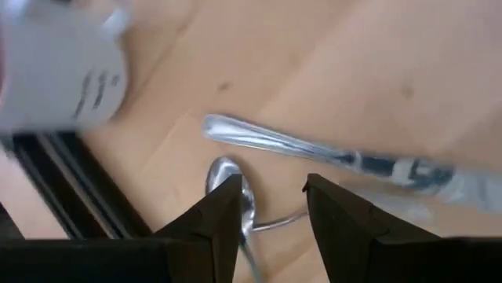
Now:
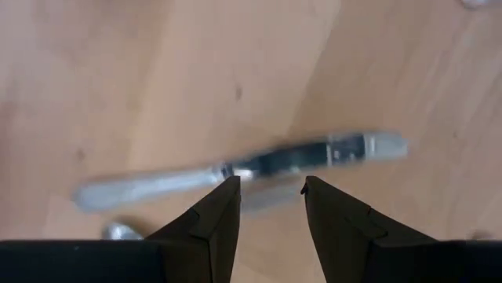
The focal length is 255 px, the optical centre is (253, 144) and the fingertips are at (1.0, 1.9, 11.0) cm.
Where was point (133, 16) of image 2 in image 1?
out of view
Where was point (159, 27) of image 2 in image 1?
out of view
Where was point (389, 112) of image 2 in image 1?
out of view
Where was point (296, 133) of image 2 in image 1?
[443, 156]
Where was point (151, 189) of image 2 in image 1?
[271, 145]
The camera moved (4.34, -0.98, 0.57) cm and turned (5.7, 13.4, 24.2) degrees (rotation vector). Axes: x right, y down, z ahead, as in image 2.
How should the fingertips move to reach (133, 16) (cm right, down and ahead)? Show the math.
Match in image 1: out of view, so can't triangulate
Estimated depth ≈ 15.3 cm
Right of the camera = (x - centre x) · depth / focal length = (133 - 253) · 15.3 / 255 = -7.2 cm
Down from the camera = (y - centre y) · depth / focal length = (16 - 144) · 15.3 / 255 = -7.7 cm
Offset = (right, down, depth) - fingertips = (-7.2, -7.7, 15.3) - (1.0, 1.9, 11.0) = (-8.2, -9.6, 4.3) cm
Between the fingers? no
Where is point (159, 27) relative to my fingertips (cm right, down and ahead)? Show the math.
Match in image 1: out of view, so can't triangulate
Estimated depth ≈ 15.2 cm
Right of the camera = (x - centre x) · depth / focal length = (159 - 253) · 15.2 / 255 = -5.6 cm
Down from the camera = (y - centre y) · depth / focal length = (27 - 144) · 15.2 / 255 = -7.0 cm
Offset = (right, down, depth) - fingertips = (-5.6, -7.0, 15.2) - (1.0, 1.9, 11.0) = (-6.6, -8.9, 4.2) cm
Between the fingers? no
